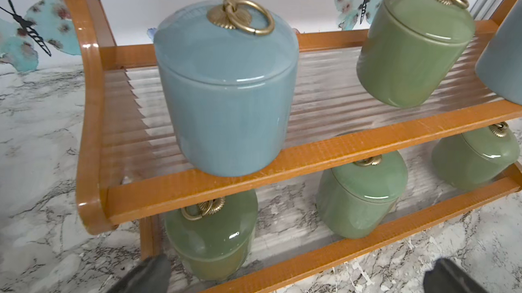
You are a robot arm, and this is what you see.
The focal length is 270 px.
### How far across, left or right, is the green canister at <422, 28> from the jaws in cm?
right 9.3 cm

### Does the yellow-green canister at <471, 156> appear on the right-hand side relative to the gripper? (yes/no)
yes

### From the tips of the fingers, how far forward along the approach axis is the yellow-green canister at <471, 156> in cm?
20.9 cm

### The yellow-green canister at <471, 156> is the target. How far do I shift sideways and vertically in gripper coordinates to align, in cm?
right 21.2 cm / down 10.5 cm

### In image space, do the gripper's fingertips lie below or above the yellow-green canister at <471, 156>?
below

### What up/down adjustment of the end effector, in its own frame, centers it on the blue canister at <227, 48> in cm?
up 5.5 cm

